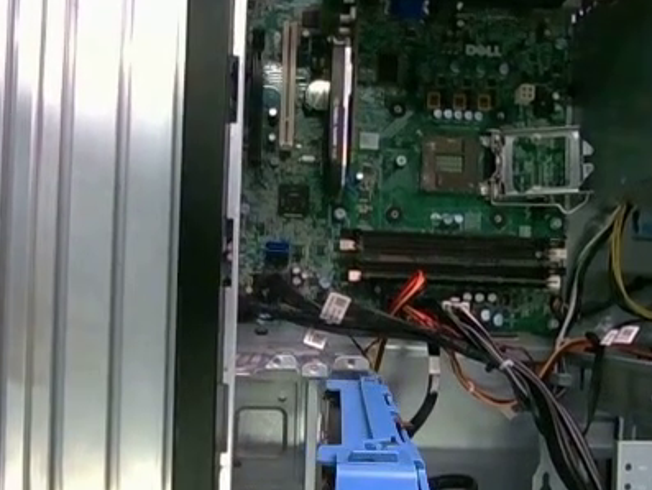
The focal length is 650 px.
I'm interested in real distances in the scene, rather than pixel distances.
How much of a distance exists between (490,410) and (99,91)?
364 mm

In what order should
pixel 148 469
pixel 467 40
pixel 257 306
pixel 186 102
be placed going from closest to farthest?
1. pixel 186 102
2. pixel 257 306
3. pixel 148 469
4. pixel 467 40

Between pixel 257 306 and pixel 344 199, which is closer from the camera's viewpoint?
pixel 257 306

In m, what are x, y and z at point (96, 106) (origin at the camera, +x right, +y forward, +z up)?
(-0.163, 0.473, 0.097)

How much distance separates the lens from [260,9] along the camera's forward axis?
0.471 m

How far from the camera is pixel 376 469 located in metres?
0.132

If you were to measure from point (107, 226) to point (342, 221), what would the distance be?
16.6 cm

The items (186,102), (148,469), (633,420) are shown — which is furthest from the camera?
(148,469)

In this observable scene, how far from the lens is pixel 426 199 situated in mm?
466

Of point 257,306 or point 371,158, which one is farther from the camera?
point 371,158

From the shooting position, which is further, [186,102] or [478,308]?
[478,308]

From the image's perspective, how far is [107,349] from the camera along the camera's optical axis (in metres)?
0.455

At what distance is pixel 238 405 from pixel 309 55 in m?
0.249

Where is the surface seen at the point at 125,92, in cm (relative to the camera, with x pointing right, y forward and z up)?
(-14.2, 47.6, 10.7)

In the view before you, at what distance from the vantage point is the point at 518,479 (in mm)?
468

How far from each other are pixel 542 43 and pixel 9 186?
39.4cm

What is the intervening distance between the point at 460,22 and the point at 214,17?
23.3cm

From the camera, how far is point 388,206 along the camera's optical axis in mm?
464

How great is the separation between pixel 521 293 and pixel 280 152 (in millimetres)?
198

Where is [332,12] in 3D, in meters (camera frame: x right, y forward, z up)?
(0.005, 0.472, 0.162)

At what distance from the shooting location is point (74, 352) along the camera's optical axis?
0.454 m

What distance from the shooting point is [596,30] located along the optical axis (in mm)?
457

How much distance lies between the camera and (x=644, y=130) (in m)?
0.390
